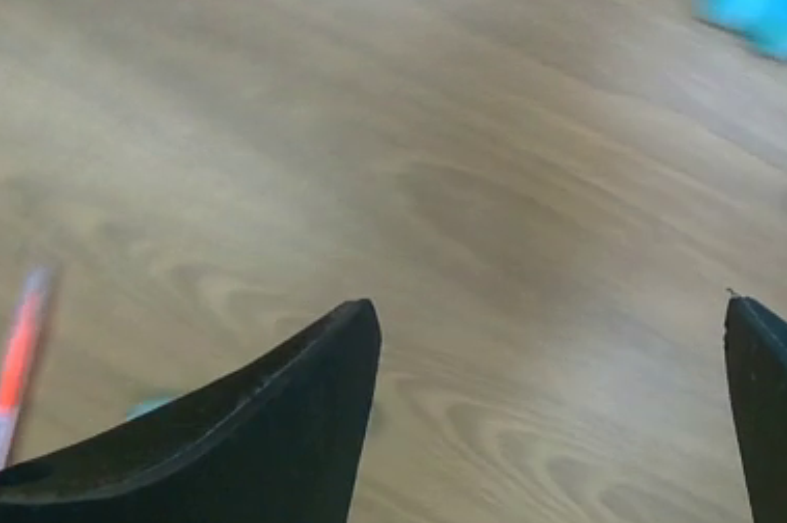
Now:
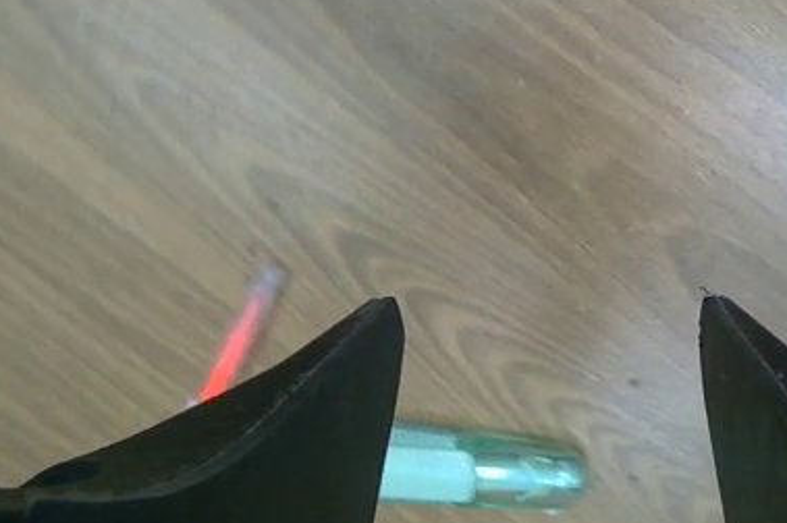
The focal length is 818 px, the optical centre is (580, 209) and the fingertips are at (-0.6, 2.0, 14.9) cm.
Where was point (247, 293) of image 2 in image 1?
[18, 299]
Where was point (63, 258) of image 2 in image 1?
out of view
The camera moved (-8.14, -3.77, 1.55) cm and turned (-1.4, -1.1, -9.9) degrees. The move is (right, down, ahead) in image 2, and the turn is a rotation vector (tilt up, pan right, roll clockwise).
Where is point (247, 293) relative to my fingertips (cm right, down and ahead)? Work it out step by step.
Match in image 1: (18, 299)
Lens distortion: small
Without the rotation = (18, 299) rotated by (1.4, 1.1, 9.9) degrees = (36, 183)
Parallax in x = 36 - 247 = -211 px
Pixels from centre = 36 - 580 = -544 px
Depth = (focal length * move right - pixels from centre * move ahead) / parallax = (818 * (-8.14) - (-544) * 1.55) / (-211) = (-6658.52 - (-843.2)) / (-211) = -5815.32 / (-211) = 27.6 cm
Right of the camera = (x - centre x) * depth / focal length = (247 - 580) * 27.6 / 818 = -11.2 cm
Down from the camera = (y - centre y) * depth / focal length = (293 - 209) * 27.6 / 818 = 2.8 cm
From the fingertips = (right, down, depth) - fingertips = (-11.2, 2.8, 27.6) - (-0.6, 2.0, 14.9) = (-10.6, 0.8, 12.7) cm
Would the fingertips close on that exact spot? no
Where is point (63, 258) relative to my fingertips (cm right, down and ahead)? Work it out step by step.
Match in image 1: out of view, so can't triangulate
Depth ~ 27.4 cm
Right of the camera ~ -17.6 cm
Down from the camera ~ 1.7 cm
From the fingertips = (right, down, depth) - fingertips = (-17.6, 1.7, 27.4) - (-0.6, 2.0, 14.9) = (-17.0, -0.3, 12.5) cm
Would the fingertips close on that exact spot? no
